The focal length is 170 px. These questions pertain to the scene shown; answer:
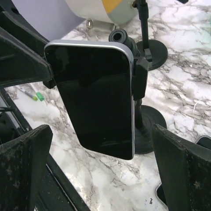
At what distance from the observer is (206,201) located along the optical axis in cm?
6.8

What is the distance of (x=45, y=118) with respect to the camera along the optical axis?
0.473 meters

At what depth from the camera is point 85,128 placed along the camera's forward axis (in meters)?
0.185

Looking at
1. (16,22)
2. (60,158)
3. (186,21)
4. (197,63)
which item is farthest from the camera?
(186,21)

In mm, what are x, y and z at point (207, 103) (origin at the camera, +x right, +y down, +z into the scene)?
(222, -5, 368)

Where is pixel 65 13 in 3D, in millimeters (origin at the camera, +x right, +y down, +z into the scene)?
(-159, -363, 680)

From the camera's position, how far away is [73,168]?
1.230 ft

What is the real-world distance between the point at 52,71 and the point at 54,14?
0.625 metres

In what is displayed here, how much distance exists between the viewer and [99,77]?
0.427 ft

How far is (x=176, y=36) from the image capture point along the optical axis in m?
0.500

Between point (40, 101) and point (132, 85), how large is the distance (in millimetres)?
442

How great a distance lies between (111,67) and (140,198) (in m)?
0.278

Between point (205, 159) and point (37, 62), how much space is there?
5.10 inches

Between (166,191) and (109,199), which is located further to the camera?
(109,199)

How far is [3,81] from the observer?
157 millimetres

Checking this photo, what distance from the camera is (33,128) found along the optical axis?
1.531 ft

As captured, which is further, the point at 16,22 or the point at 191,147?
the point at 16,22

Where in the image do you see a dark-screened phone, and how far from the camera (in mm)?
(94, 94), 145 mm

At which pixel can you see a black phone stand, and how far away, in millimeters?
(141,79), 122 millimeters
